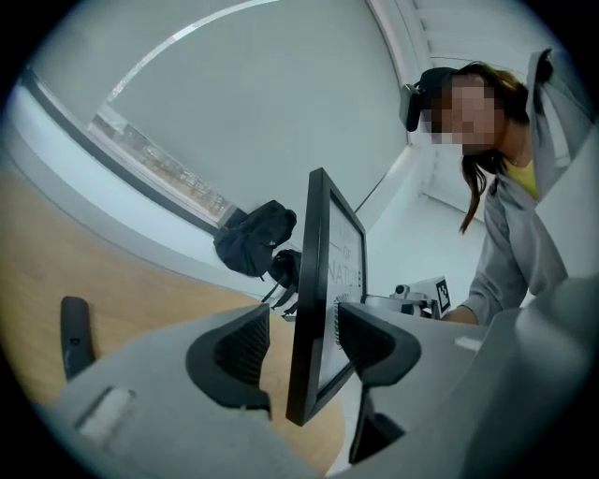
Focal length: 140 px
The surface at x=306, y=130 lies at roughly 70.0 cm from the camera.
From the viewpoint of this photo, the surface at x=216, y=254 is 65.1 cm away.
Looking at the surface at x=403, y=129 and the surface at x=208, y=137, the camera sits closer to the surface at x=208, y=137.
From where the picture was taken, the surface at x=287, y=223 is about 77.9 cm away.
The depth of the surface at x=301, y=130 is 68.6 cm.
